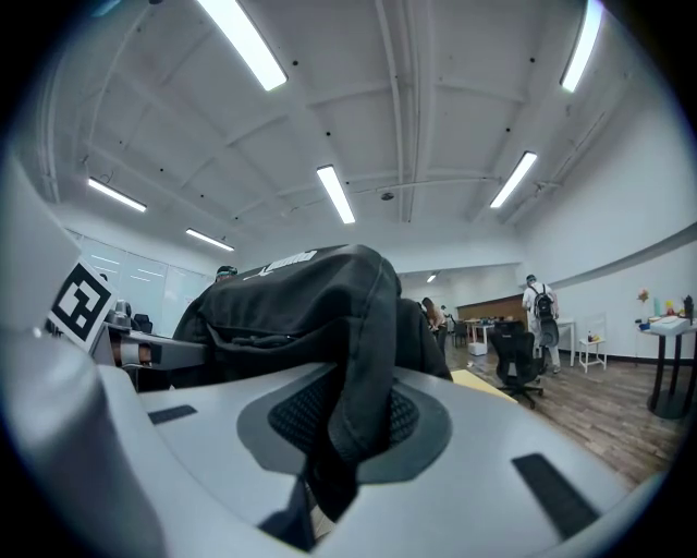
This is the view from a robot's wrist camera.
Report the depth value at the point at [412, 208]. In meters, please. 3.251
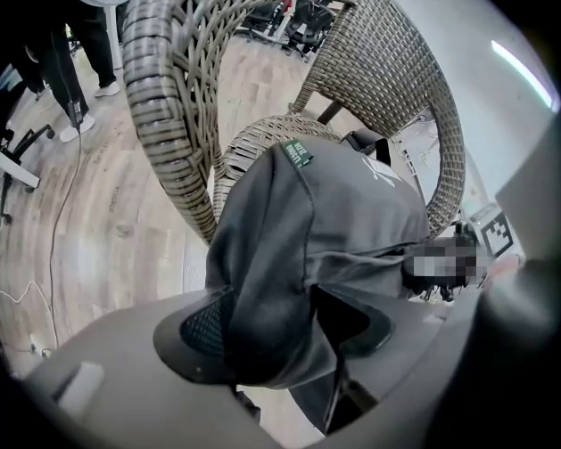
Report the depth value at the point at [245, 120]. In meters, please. 0.605
